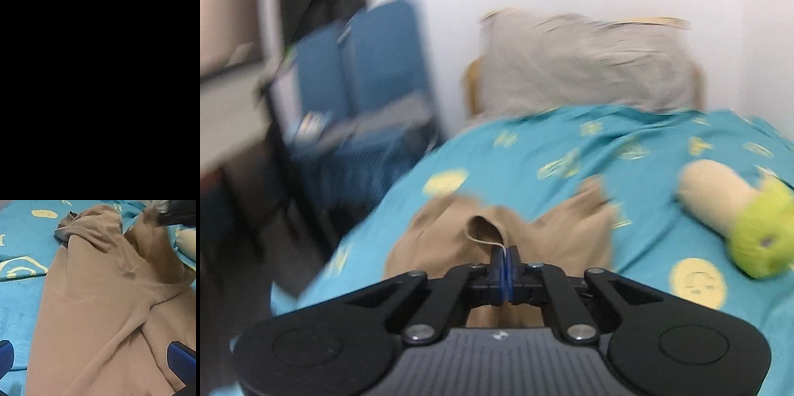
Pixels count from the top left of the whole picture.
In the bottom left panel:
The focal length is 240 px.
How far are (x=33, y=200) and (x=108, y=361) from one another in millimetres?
630

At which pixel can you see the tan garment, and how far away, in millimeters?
[105, 305], 300 millimeters

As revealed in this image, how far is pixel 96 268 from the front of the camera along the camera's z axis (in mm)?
362

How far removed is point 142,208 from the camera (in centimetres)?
96.2

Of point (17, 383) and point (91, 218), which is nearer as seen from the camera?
point (17, 383)

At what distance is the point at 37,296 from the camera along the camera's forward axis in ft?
0.97

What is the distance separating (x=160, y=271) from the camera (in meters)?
0.39

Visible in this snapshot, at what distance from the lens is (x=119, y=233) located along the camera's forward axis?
436 mm

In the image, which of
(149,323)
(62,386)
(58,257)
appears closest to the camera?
(62,386)

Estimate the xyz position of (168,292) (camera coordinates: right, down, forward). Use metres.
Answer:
(0.104, -0.007, 0.350)

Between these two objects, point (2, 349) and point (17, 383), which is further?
point (17, 383)

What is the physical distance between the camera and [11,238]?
45.0 centimetres

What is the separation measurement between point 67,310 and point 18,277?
9.9 cm

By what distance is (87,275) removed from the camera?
342 millimetres

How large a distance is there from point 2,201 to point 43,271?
111.7 centimetres

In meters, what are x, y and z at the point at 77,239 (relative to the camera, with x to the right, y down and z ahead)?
(-0.034, -0.098, 0.405)

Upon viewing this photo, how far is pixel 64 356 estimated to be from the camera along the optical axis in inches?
8.68

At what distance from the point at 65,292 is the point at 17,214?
0.38 meters
